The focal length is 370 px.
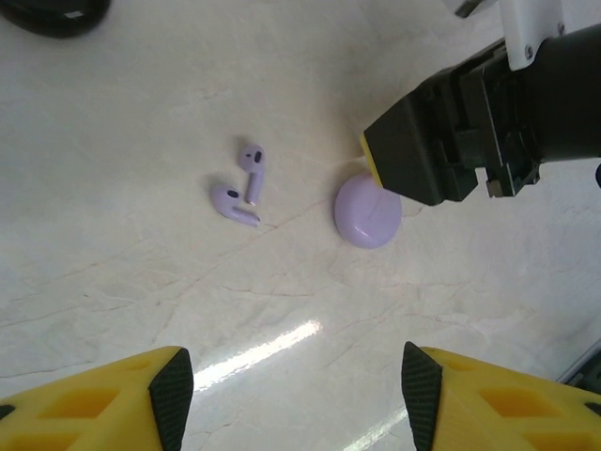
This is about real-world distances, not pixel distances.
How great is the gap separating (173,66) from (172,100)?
1.7 centimetres

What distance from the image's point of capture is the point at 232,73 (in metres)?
0.201

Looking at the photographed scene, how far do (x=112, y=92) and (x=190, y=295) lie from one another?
106 mm

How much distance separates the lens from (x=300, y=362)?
0.230 metres

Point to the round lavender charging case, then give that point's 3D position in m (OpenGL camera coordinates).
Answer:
(366, 211), at (0.045, 0.009, -0.232)

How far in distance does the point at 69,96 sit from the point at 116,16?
4.5 centimetres

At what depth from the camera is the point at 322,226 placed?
235 millimetres

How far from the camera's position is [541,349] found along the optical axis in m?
0.387

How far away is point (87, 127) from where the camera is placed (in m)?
0.167

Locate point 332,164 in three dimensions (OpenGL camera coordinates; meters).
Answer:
(0.024, 0.040, -0.238)

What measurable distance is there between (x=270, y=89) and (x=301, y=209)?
7.2 centimetres

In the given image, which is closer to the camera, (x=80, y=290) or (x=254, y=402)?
(x=80, y=290)

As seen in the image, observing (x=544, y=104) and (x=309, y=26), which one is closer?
(x=544, y=104)

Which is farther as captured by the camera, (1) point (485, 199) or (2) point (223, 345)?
(1) point (485, 199)

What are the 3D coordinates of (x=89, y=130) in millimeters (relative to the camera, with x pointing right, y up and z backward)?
(-94, 44, -167)

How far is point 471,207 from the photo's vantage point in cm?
31.5

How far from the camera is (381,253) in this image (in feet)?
0.862

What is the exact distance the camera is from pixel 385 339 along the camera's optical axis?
26.8 cm
